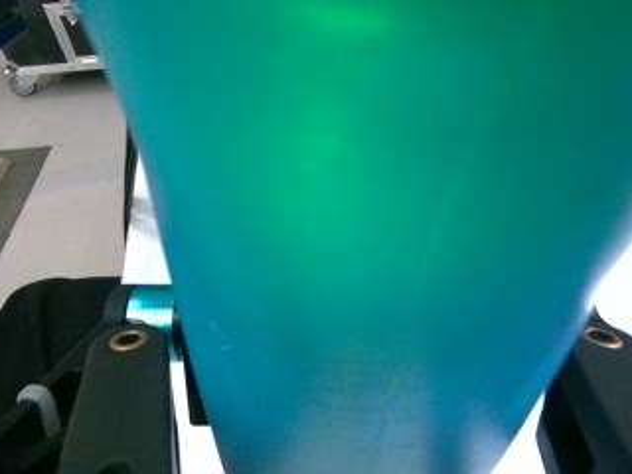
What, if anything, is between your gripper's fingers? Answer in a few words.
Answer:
A blue-green, cup-like object
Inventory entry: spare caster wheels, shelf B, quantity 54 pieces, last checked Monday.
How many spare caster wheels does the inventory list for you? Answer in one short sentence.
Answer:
The inventory lists 54 pieces.
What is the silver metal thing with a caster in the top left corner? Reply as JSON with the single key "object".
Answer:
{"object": "wheeled metal frame"}
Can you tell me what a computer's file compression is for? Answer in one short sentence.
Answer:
File compression makes files smaller so they take less space to store or send.
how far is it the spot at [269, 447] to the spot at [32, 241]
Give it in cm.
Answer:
129.7 centimetres
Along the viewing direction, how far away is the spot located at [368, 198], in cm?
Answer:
4.2 centimetres
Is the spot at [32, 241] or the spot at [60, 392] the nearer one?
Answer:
the spot at [60, 392]
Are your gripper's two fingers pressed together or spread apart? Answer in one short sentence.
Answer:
My gripper's fingers are spread apart.
